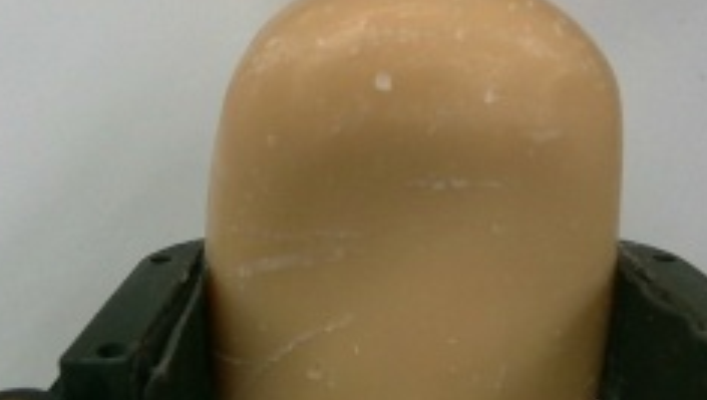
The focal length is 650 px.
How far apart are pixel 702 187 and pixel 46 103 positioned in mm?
200

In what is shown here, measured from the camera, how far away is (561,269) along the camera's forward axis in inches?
3.19

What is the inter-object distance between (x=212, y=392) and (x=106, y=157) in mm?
128

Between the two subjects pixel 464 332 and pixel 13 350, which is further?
pixel 13 350

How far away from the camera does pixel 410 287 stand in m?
0.078

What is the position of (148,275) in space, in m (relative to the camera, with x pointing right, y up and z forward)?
(-0.028, -0.010, 0.087)

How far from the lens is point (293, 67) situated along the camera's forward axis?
7.7 centimetres

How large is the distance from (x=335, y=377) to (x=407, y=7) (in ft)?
0.149

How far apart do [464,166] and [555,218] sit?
14mm

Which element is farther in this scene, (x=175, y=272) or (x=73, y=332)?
(x=73, y=332)

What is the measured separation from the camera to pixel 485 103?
0.075m

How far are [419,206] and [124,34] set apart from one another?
0.174 metres

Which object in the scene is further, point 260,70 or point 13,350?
point 13,350

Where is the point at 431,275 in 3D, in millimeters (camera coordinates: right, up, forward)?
(9, -9, 78)

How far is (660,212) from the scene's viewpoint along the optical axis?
18.2 centimetres

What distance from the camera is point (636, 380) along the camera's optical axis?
0.276ft

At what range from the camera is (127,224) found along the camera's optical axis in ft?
0.618

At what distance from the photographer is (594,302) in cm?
8.6

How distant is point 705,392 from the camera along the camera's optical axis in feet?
0.232

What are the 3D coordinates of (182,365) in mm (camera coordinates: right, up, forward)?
(-21, -20, 78)
